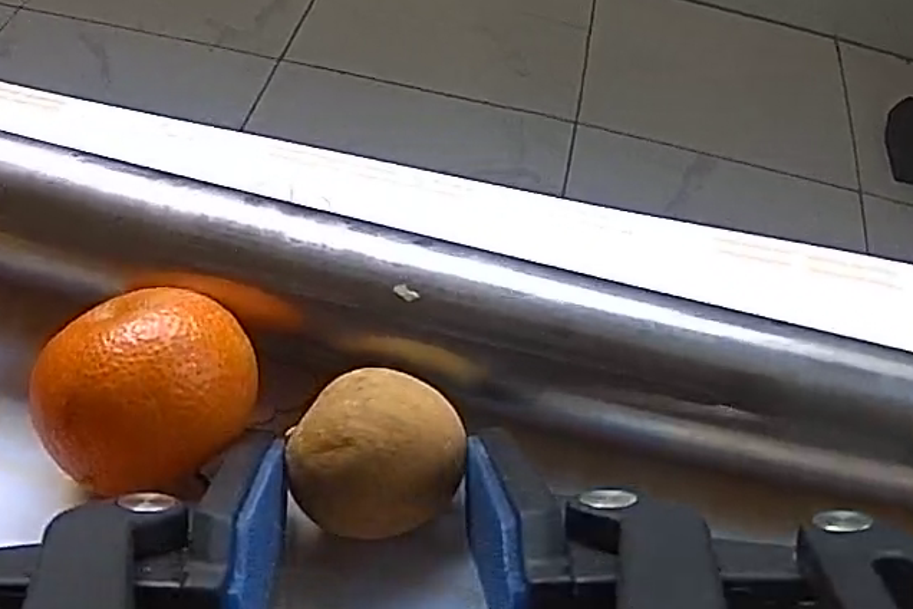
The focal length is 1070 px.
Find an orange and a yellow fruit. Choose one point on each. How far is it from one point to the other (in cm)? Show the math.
Orange: pixel (147, 385), depth ~ 14.7 cm
Yellow fruit: pixel (378, 444), depth ~ 12.9 cm
Gap in the image plane ~ 3.3 cm
Depth gap = 14.7 - 12.9 = 1.8 cm
Total distance = sqrt(gap in the image plane**2 + depth gap**2) = sqrt(3.3**2 + 1.8**2) = 3.8 cm
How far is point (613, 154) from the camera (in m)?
0.973
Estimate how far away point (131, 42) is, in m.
1.048
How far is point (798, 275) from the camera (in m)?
0.204
